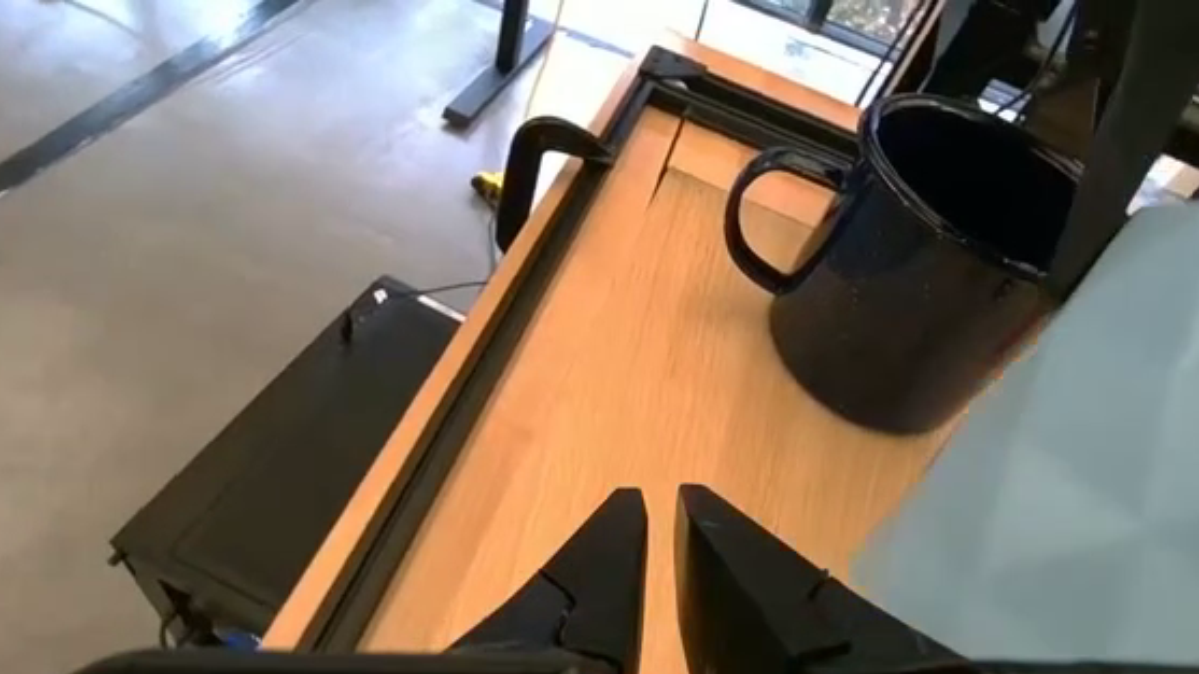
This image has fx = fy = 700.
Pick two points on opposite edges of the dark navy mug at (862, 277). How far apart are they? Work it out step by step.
True size ~ 12.4 cm
Edges: (784, 363), (1004, 124)
Apparent size = sqrt((1004 - 784)**2 + (363 - 124)**2) = 325 px
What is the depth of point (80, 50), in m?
1.801
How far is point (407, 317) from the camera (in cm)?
88.7
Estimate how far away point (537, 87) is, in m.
2.194
